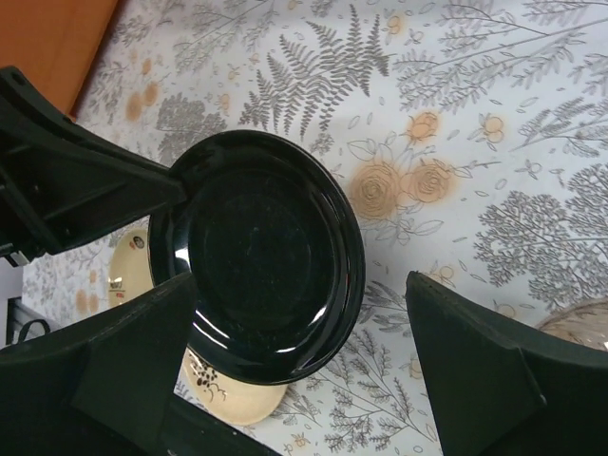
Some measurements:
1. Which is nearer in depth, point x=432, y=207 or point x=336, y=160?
point x=432, y=207
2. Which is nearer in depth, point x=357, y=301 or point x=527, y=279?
point x=357, y=301
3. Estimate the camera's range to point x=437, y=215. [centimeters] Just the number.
25.0
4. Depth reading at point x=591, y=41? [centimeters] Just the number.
20.2
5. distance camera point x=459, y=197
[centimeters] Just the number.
24.2
